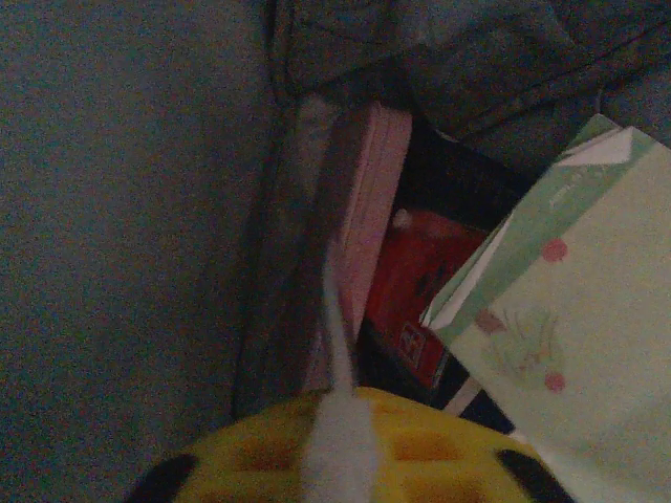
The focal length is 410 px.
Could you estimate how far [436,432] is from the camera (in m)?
0.071

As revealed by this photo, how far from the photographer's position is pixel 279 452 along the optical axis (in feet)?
0.226

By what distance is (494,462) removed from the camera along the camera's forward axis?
0.197ft

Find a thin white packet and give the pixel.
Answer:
(333, 315)

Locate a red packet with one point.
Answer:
[419,284]

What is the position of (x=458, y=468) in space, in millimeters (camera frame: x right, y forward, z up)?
(18, 59, -32)

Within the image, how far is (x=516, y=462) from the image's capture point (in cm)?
6.0

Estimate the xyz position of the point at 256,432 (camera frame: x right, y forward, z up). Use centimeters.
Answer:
(-1.4, 7.1, -3.2)

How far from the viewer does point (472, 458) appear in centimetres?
6.2

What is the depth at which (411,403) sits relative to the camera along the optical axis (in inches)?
3.18

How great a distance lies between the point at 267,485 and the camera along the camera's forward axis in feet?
0.190

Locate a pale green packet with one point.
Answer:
(570, 345)

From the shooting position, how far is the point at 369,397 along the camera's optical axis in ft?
0.266

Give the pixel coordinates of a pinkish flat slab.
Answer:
(369, 200)

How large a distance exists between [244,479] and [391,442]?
0.024 meters
